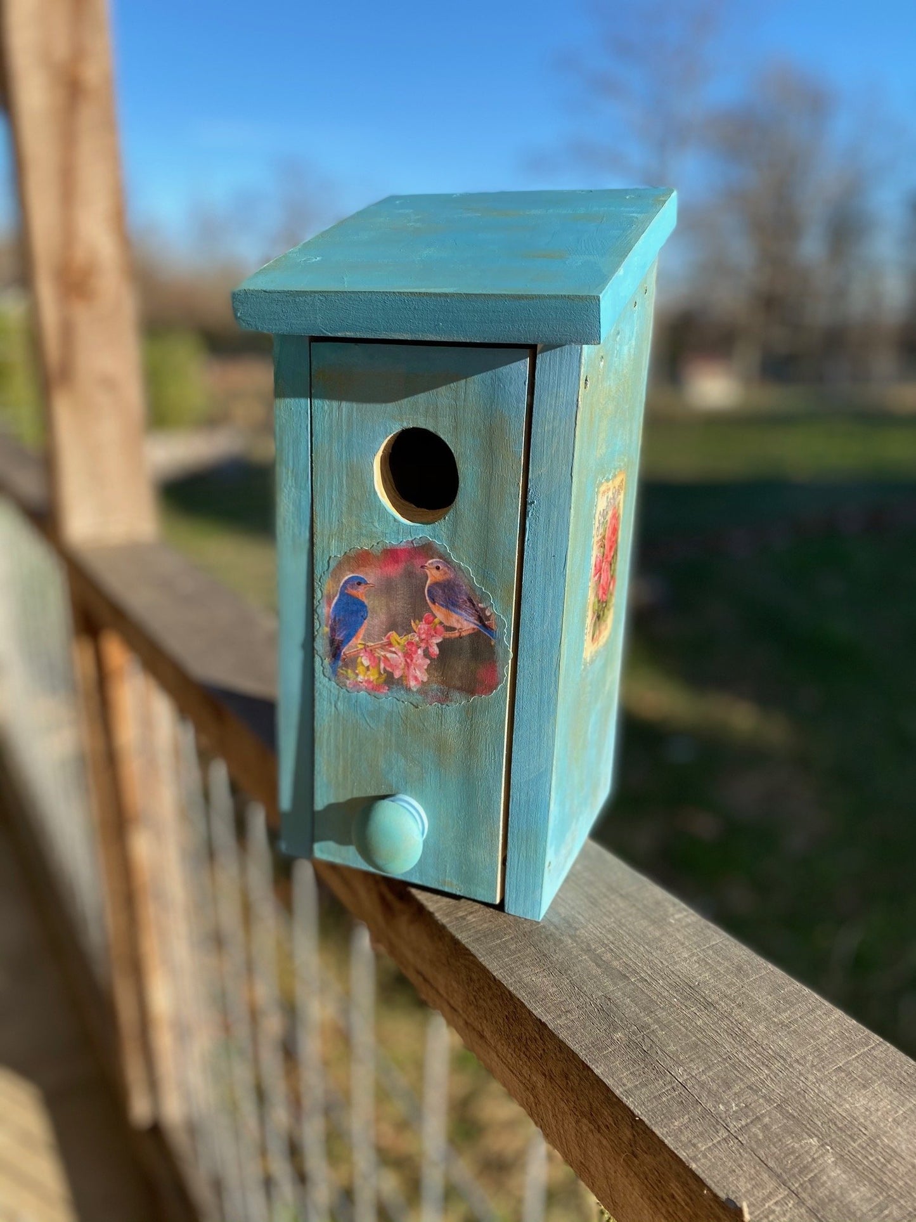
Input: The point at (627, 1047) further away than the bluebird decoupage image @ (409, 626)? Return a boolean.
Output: False
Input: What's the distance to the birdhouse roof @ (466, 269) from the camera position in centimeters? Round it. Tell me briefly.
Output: It's about 48cm away.
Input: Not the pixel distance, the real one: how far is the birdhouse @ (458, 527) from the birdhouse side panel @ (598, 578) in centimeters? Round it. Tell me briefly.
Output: Approximately 7cm.
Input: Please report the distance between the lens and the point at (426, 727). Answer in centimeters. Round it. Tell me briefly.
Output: The depth is 53cm.
